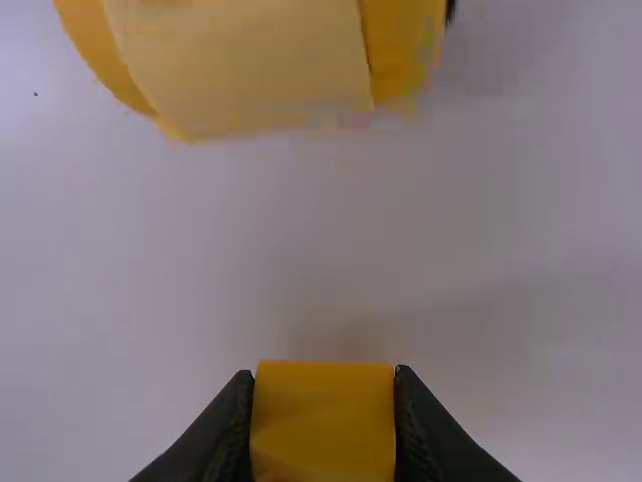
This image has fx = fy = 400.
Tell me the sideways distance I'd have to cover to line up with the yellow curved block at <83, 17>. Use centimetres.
From here, 3.5 centimetres to the left.

